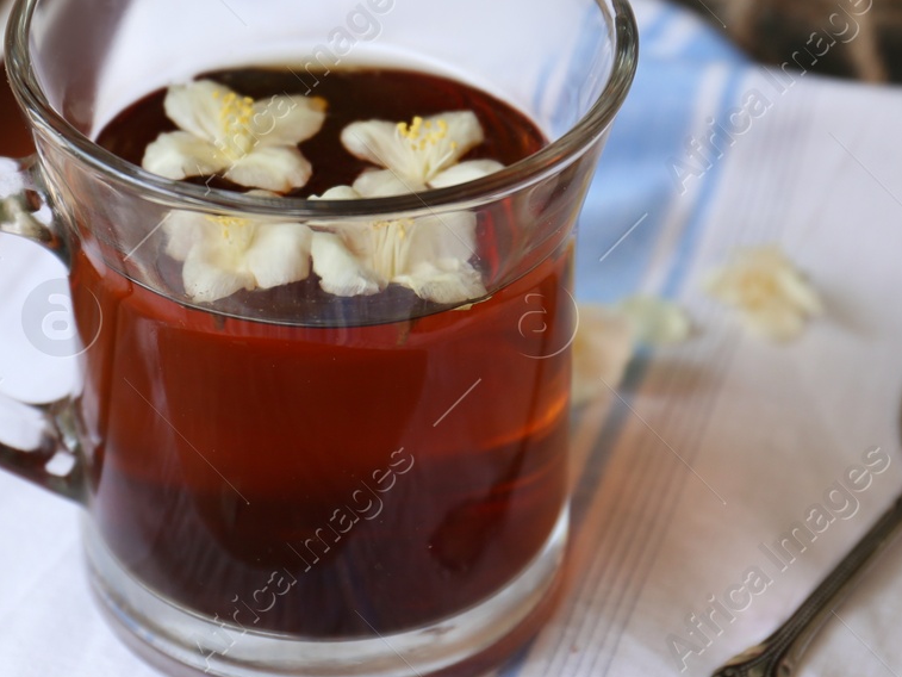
Now find how far the clear glass mug seen at (x=297, y=385) is from the dark brown tea seen at (x=334, y=404). No need to be exact.
Answer:
Around 5 mm
Now find how far the point at (x=128, y=266) is from the point at (x=530, y=120). No need to be exact.
Answer:
Around 62 mm
Now find how far the point at (x=206, y=397) is from the point at (x=894, y=480). No need to be exact.
Answer:
Around 114 mm
Estimate how far from the lens the dark brown tea is. No need to be exact.
Answer:
Around 318 mm
